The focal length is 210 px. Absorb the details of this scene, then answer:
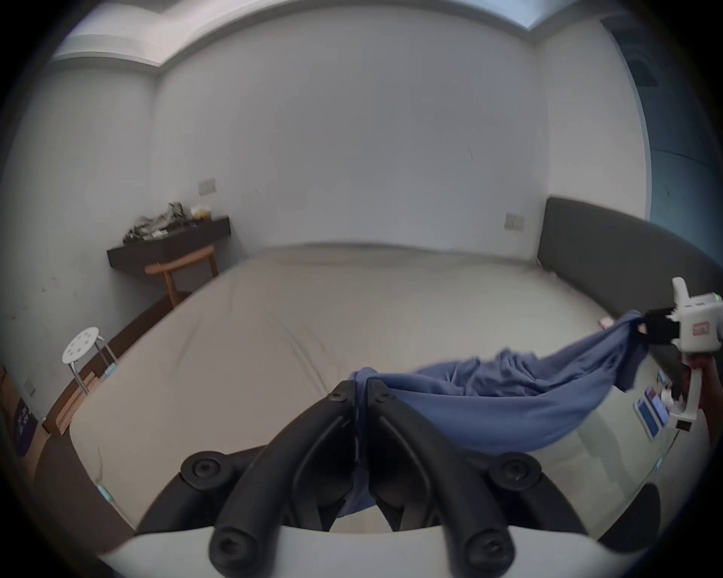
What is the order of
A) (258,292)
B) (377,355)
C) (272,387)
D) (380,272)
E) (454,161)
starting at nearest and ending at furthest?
(272,387) < (377,355) < (258,292) < (380,272) < (454,161)

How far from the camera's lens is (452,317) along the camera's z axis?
64.1 centimetres

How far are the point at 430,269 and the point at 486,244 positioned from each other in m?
0.624

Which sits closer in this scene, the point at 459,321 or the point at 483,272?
the point at 459,321

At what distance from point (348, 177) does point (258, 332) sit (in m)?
1.024

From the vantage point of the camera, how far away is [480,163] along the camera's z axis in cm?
106.2

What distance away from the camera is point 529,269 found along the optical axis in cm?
109.4

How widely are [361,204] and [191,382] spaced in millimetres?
1209

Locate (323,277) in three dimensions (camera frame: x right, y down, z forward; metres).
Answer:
(-0.165, -0.053, 0.906)

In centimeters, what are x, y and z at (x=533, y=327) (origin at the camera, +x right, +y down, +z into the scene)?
(58.2, 12.8, 57.1)

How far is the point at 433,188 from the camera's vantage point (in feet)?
3.818

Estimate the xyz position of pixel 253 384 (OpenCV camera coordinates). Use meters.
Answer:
(-0.234, 0.206, 0.397)

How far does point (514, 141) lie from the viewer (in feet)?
3.129

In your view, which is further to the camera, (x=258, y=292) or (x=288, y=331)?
(x=258, y=292)

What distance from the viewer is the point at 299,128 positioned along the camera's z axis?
1032 mm

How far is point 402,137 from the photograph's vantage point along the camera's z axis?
104.0cm

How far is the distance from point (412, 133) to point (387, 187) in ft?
1.243

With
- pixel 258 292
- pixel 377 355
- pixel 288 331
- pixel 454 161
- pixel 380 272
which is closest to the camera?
pixel 377 355

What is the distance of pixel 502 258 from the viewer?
1250mm

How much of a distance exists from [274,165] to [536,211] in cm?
183.4

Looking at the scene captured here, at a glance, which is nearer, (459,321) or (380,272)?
(459,321)

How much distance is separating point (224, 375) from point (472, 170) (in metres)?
1.541

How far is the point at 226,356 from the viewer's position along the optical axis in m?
0.460
